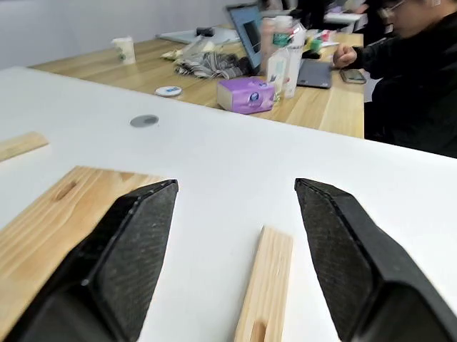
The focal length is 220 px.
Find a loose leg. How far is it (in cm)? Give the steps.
Pixel: (266, 286)
Edges: (248, 283), (288, 288)
Size in pixels = sqrt((288 - 248)^2 + (288 - 283)^2) = 40 px
True size: about 3.8 cm
Depth = focal length * true size / size in pixels = 220 * 3.8 / 40 = 20.9 cm
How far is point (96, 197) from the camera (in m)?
0.272
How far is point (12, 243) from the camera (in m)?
0.221
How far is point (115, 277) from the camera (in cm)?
5.6
